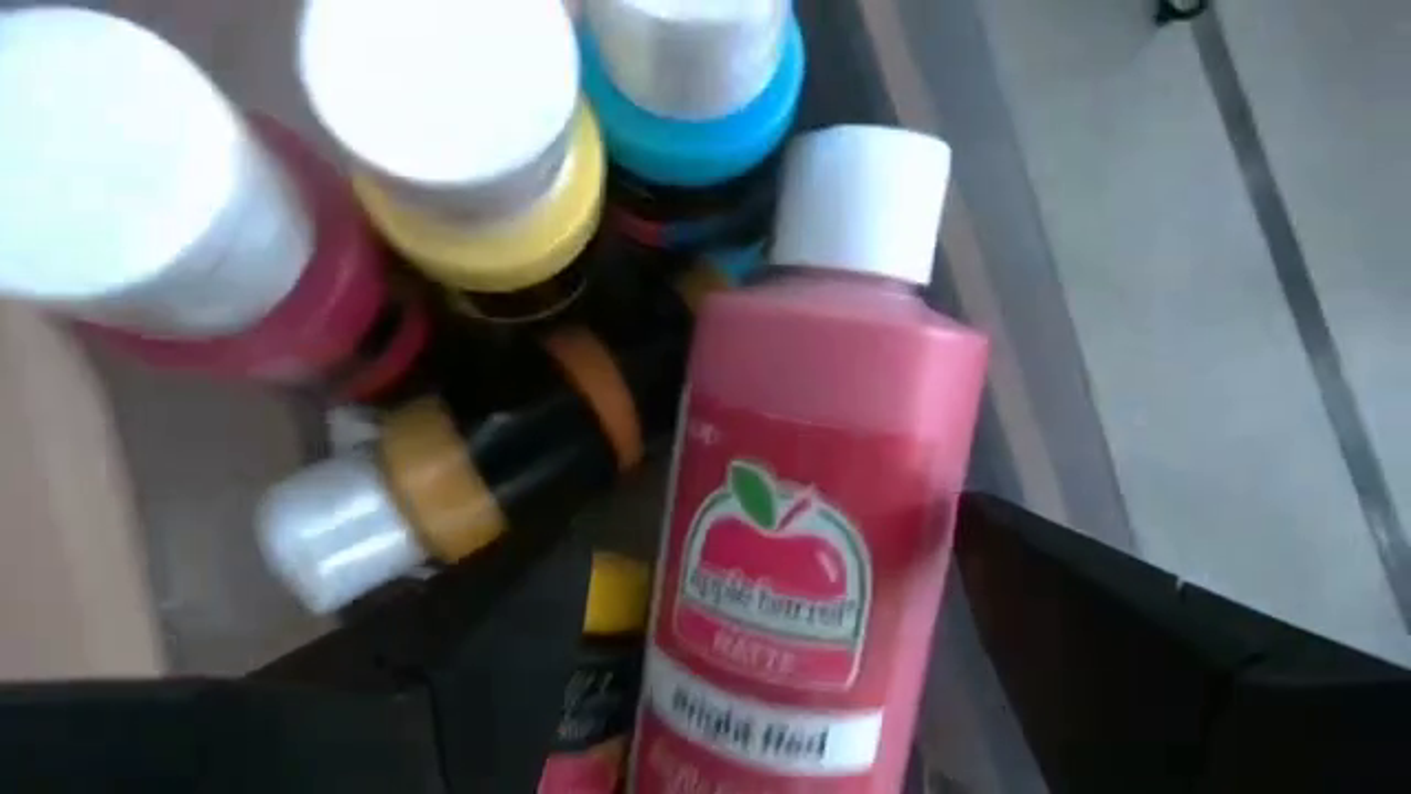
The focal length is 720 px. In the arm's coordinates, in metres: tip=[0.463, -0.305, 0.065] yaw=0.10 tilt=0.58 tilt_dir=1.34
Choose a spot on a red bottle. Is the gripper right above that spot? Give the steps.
Red bottle: at (805, 530)
Where the gripper would land: (786, 519)
Offset right in the image ≈ 0.000 m
Offset up in the image ≈ -0.002 m
Image right, in the arm's axes = (cos(yaw), sin(yaw)) = (cos(0.10), sin(0.10)) = (0.995, 0.100)
Image up, in the arm's axes = (-sin(yaw), cos(yaw)) = (-0.100, 0.995)
Move = offset right * image right + offset up * image up = 0.000 * (0.995, 0.100) + (-0.002) * (-0.100, 0.995) = (0.000, -0.002) m
New position = tip + move = (0.463, -0.305) + (0.000, -0.002) = (0.463, -0.307) m
Length of the move = sqrt(0.000^2 + (-0.002)^2) = 0.002 m
Lined up (within 0.02 m)? 0.002 < 0.02, so yes
